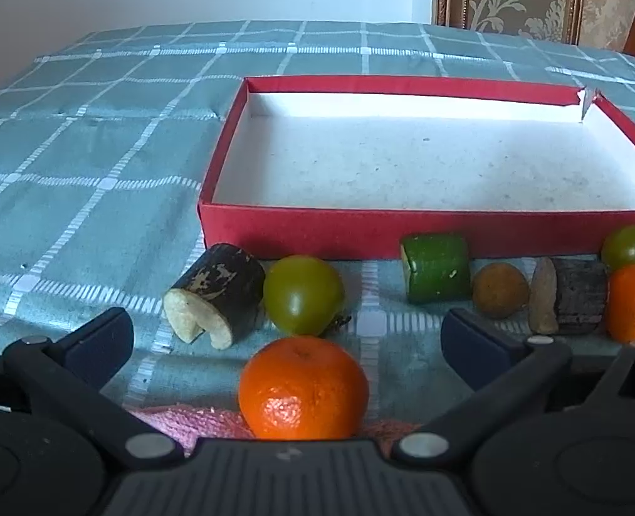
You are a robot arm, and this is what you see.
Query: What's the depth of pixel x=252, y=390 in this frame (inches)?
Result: About 5.7 inches from the camera.
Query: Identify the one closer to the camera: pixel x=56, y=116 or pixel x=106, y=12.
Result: Pixel x=56, y=116, by the look of it.
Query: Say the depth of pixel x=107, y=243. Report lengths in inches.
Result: I'd say 9.7 inches.
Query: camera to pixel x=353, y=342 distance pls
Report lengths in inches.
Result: It's about 7.9 inches away.
